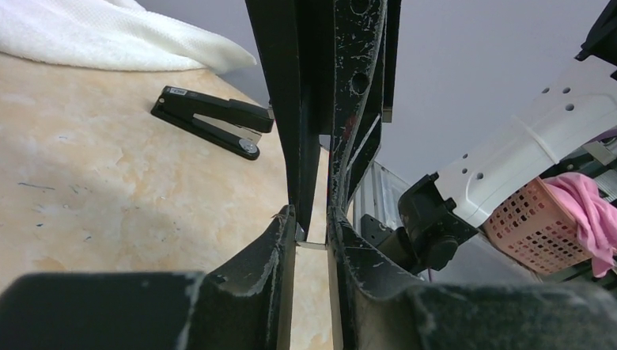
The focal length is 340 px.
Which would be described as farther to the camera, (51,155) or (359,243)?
(51,155)

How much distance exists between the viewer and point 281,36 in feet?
0.49

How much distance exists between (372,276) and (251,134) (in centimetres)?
42.7

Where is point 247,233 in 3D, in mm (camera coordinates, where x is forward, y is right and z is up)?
(387, -69, -66)

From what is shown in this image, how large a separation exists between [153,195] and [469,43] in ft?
1.88

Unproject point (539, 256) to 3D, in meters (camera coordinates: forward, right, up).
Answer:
(0.821, 0.562, -0.197)

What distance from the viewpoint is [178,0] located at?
0.62 m

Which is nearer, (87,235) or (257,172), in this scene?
(87,235)

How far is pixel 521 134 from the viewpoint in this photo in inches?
13.33

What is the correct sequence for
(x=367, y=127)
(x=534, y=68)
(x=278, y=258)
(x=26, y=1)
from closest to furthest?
1. (x=278, y=258)
2. (x=367, y=127)
3. (x=26, y=1)
4. (x=534, y=68)

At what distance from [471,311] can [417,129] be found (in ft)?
2.31

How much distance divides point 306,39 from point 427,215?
288 mm

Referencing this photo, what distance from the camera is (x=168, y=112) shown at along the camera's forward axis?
0.43m

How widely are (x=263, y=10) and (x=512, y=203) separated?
2.786 feet

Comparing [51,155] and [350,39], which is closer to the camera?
[350,39]

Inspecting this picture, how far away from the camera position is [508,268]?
780mm

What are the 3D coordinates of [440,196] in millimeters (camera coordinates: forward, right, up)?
(389, 150, -25)

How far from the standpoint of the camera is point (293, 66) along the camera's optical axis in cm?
15.5

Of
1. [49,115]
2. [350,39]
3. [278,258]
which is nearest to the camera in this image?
[278,258]

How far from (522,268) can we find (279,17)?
3.037 feet

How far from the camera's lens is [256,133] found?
48.3 cm

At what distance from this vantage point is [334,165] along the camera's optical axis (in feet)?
0.53

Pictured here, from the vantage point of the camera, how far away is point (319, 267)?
419mm
